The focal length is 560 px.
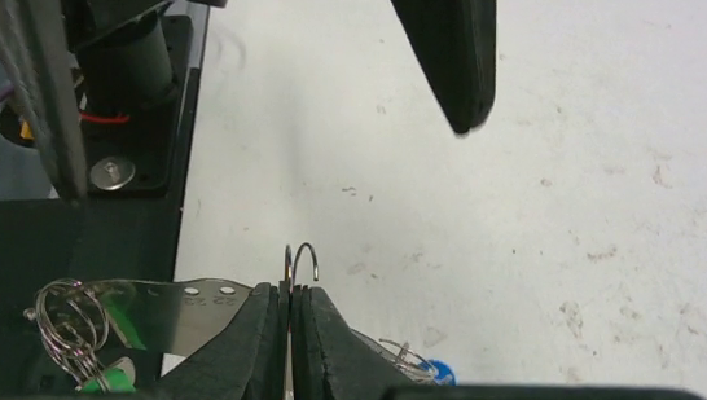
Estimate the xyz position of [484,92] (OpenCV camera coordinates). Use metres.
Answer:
(0.029, -0.024, 0.131)

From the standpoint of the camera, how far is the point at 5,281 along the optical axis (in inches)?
12.25

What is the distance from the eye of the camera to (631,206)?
37.6cm

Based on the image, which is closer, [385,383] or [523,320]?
[385,383]

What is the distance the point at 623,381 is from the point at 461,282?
96 mm

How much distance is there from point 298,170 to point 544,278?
0.169 metres

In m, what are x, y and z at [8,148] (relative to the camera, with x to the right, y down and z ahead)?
(-0.249, -0.038, 0.385)

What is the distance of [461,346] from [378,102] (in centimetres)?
20.1

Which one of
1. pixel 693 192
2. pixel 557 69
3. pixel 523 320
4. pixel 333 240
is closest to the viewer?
pixel 523 320

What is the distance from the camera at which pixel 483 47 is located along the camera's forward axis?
128mm

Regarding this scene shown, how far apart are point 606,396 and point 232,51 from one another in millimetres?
468

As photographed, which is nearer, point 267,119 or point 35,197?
point 35,197

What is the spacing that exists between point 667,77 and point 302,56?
0.942ft

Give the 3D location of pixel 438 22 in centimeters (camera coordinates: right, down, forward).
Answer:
(2.0, -4.2, 13.7)

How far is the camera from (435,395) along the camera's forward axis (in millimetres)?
35

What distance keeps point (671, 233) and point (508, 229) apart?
100mm

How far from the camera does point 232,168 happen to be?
1.252 feet

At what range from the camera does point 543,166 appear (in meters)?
0.396

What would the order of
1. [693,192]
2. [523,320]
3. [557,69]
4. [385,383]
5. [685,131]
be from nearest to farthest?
[385,383] < [523,320] < [693,192] < [685,131] < [557,69]

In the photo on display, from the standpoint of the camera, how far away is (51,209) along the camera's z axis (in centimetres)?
34.8

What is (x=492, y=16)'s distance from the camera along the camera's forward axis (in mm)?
128

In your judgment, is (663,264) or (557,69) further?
(557,69)

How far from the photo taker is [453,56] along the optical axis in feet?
0.439
